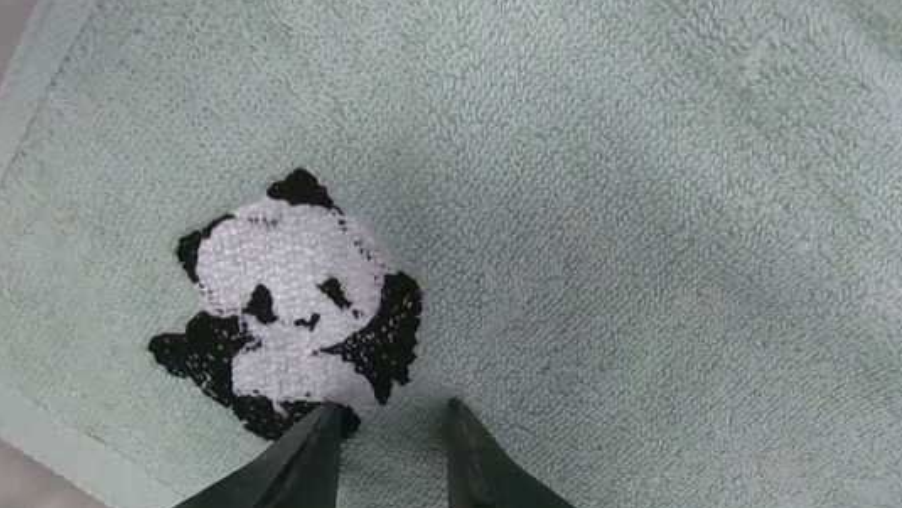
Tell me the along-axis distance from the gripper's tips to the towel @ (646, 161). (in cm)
2.6 cm
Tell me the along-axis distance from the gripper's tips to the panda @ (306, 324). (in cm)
1.4 cm
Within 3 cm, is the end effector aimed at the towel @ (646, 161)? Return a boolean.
false
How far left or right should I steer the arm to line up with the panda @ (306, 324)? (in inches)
0.7 in to the left
